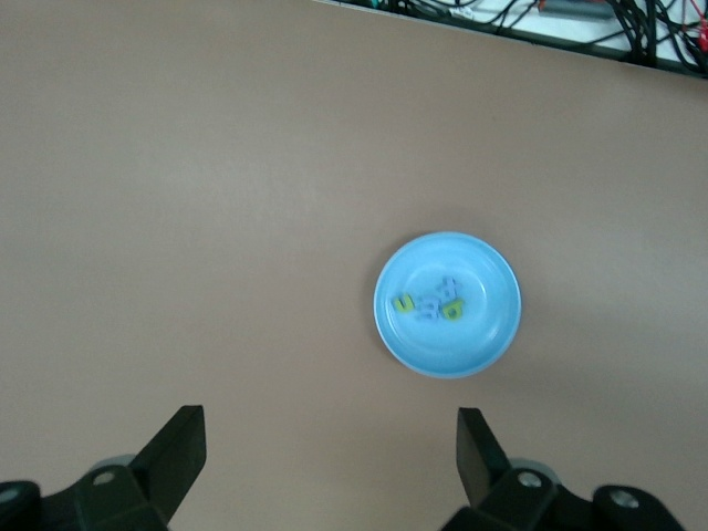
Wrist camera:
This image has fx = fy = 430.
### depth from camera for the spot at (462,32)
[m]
The camera is 0.59 m from the spot at (462,32).

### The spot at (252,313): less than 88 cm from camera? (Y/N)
Y

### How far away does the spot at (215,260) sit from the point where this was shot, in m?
It's about 0.63 m away.

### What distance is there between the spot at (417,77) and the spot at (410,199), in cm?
Just about 17 cm.

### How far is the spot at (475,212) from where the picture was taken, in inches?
The depth is 24 in.

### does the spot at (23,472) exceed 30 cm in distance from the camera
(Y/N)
Y

